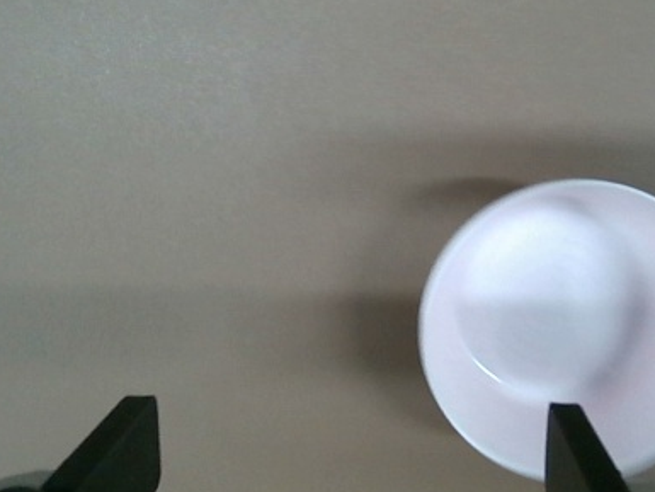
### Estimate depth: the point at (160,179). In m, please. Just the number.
0.292

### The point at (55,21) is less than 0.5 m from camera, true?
Yes.

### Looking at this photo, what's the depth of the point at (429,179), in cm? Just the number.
28.0

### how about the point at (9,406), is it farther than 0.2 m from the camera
Yes.

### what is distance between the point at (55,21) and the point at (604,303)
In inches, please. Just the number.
10.4

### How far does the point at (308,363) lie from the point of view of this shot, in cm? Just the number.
29.9

